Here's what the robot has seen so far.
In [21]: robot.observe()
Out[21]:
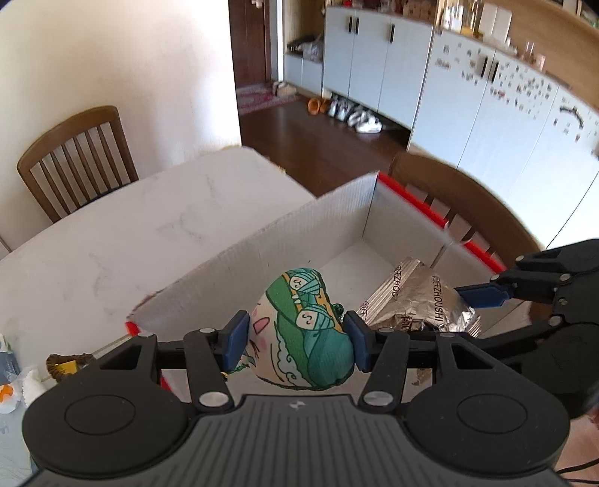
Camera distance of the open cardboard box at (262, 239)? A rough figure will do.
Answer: 235 millimetres
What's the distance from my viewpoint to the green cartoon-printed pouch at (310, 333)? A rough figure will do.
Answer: 120 millimetres
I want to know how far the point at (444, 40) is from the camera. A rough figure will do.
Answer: 1140 millimetres
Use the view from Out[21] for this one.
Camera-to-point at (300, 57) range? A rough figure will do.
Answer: 2222 millimetres
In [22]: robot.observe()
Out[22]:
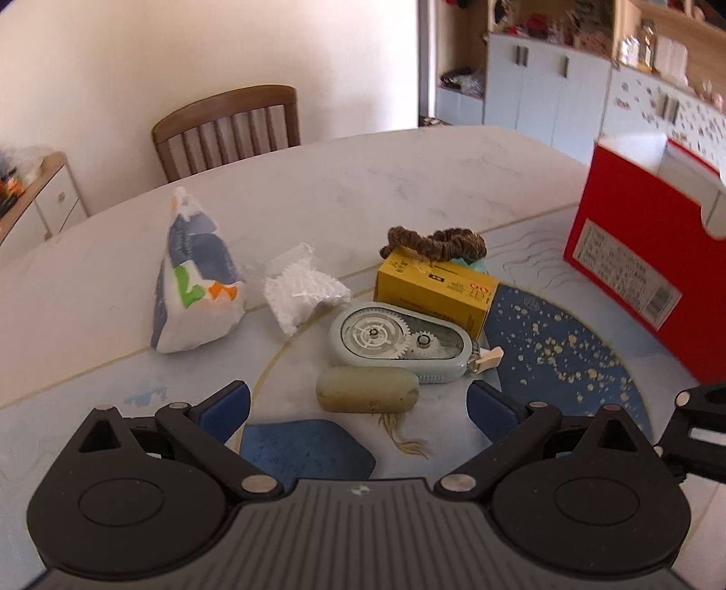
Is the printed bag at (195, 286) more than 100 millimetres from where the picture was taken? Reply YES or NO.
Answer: YES
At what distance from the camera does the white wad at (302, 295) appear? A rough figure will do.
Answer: 206 millimetres
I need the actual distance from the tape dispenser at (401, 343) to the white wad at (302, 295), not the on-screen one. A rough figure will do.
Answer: 66 millimetres
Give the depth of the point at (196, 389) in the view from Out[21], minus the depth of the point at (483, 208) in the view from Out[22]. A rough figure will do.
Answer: -251 millimetres
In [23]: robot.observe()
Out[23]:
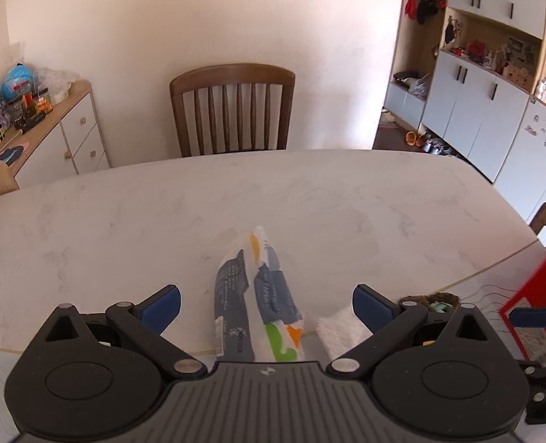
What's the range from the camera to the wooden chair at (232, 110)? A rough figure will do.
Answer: 955 millimetres
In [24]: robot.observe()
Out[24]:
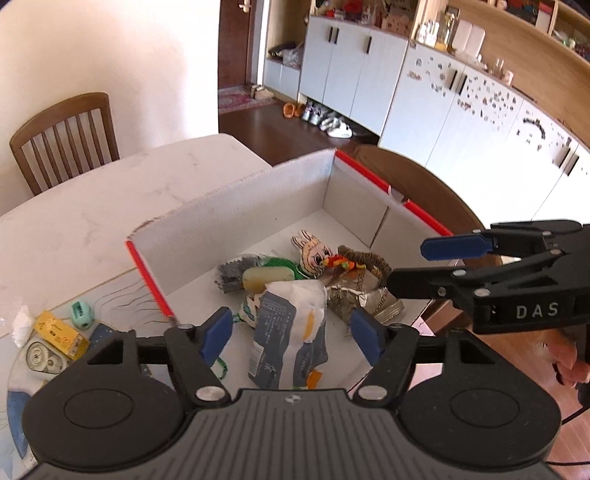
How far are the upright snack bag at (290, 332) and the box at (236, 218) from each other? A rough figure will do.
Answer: 154 millimetres
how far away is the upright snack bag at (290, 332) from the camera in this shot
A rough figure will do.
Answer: 210 millimetres
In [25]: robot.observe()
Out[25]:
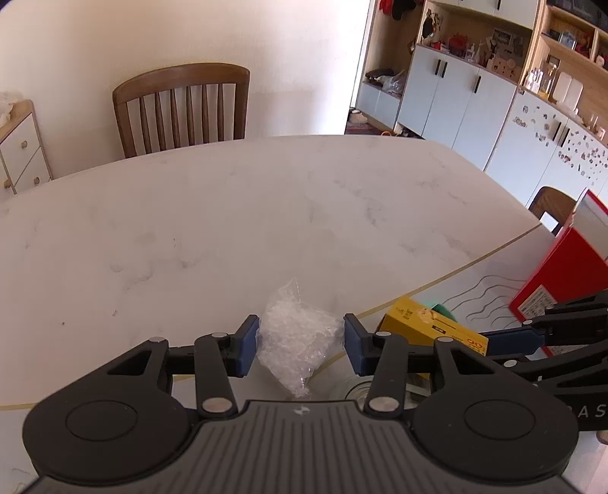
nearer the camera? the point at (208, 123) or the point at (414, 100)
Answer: The point at (208, 123)
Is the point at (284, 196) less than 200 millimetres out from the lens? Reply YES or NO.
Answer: NO
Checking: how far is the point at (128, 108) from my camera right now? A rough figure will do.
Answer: 683 millimetres
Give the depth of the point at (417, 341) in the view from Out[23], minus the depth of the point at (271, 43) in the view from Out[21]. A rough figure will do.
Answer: -2237 millimetres
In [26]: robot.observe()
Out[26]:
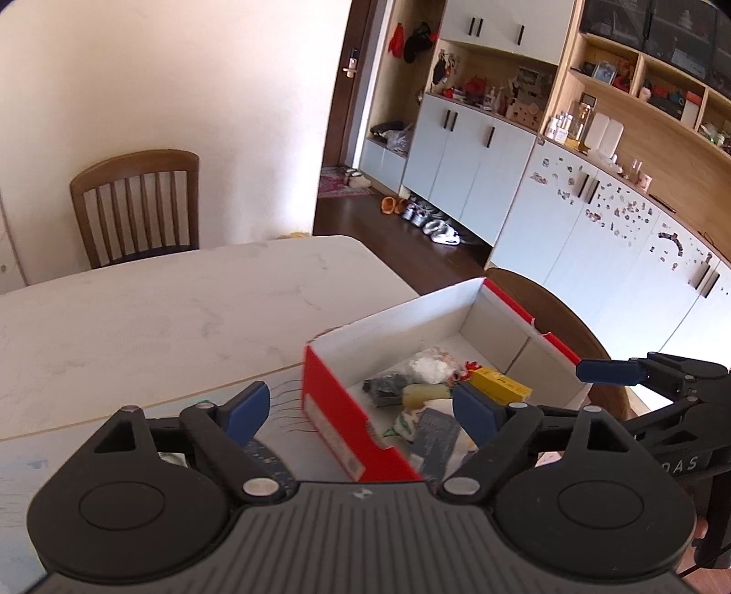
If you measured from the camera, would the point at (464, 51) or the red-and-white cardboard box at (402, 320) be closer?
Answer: The red-and-white cardboard box at (402, 320)
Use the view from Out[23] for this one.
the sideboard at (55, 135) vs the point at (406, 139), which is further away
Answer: The point at (406, 139)
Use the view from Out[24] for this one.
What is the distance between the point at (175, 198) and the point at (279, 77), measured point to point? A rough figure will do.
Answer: 2611 millimetres
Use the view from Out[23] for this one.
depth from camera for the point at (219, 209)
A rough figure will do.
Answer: 329 millimetres
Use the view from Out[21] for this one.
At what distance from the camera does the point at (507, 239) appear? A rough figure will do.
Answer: 376 millimetres
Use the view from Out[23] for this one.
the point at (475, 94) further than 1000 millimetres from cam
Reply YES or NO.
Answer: YES
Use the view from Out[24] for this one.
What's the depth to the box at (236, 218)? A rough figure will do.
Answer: 310 millimetres
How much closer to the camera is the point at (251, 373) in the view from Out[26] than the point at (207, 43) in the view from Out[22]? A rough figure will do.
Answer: 322 millimetres
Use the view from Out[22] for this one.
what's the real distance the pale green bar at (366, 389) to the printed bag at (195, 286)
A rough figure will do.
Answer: 106 millimetres
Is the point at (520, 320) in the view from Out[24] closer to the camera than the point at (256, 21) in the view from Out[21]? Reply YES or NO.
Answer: YES
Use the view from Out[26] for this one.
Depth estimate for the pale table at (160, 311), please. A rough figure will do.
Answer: 433 millimetres
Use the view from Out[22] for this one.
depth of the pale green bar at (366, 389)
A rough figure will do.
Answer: 163 millimetres
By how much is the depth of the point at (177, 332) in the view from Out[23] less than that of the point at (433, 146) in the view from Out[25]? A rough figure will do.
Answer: 268 millimetres
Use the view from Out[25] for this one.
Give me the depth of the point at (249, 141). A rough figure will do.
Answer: 374 millimetres
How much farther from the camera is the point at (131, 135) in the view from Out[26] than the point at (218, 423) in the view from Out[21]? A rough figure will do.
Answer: 771 millimetres
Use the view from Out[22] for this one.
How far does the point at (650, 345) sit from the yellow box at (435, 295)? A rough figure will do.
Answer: 181 millimetres
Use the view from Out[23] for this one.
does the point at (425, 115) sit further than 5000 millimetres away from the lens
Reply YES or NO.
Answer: NO
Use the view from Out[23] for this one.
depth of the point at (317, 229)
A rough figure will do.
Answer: 316 millimetres
